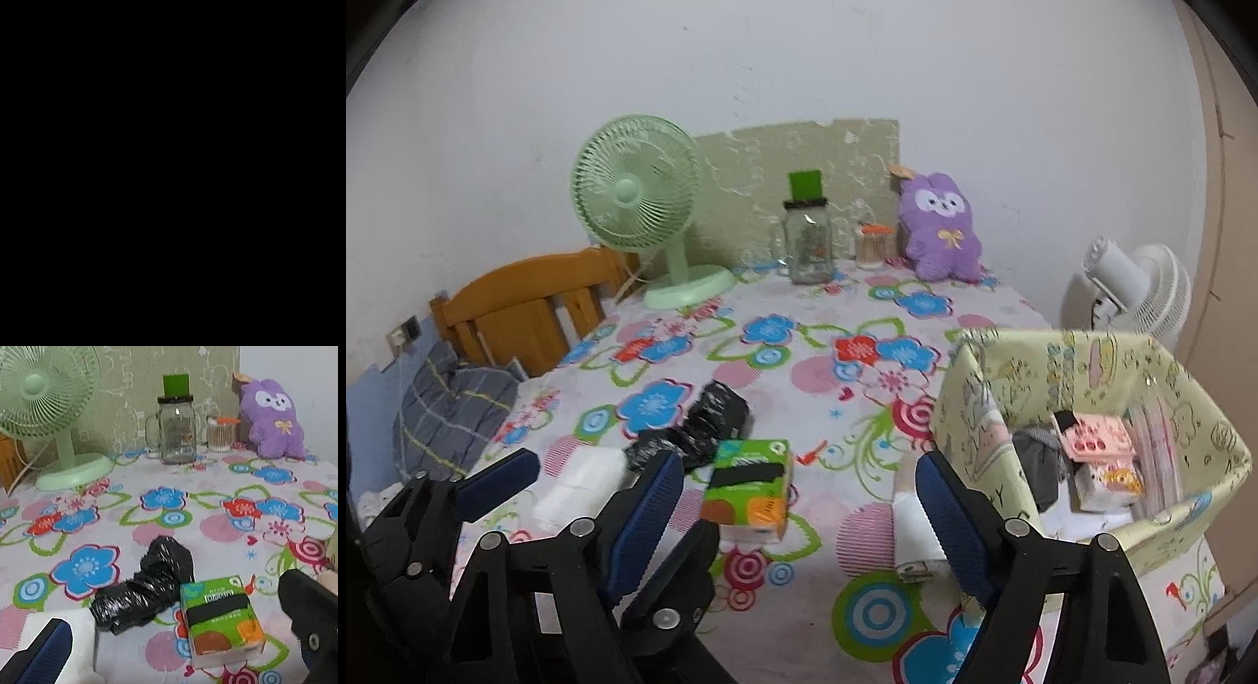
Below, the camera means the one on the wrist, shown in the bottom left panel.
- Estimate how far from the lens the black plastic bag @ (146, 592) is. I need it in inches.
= 9.1
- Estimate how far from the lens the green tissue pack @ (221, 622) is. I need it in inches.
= 7.8
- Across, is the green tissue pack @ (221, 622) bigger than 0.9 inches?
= yes
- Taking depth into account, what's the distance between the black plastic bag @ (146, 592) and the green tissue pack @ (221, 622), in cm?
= 6.9
